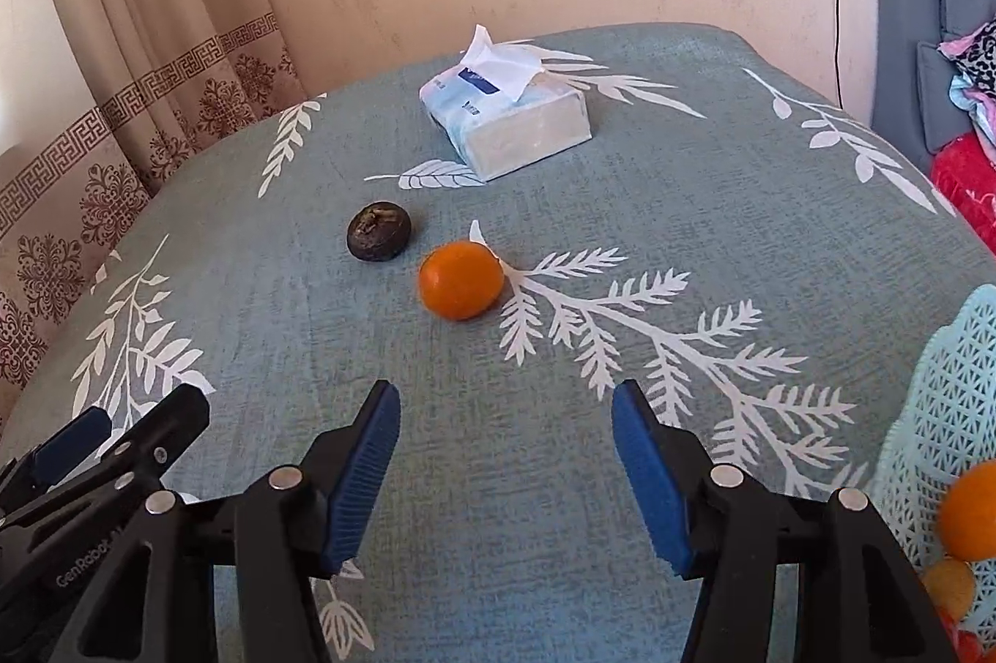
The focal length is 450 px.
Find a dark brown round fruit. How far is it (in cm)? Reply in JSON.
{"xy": [379, 231], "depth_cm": 26.4}
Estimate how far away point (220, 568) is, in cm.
14.6
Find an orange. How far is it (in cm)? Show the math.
Pixel: (462, 281)
Endpoints: (418, 297), (502, 264)
Apparent size = sqrt((502 - 418)^2 + (297 - 264)^2) = 90 px
True size: about 4.4 cm
Depth = focal length * true size / apparent size = 450 * 4.4 / 90 = 22.0 cm
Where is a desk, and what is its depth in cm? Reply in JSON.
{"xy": [507, 530], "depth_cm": 14.7}
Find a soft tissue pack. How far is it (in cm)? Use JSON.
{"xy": [507, 120], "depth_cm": 28.7}
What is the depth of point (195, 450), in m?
0.199
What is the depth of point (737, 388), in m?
0.164
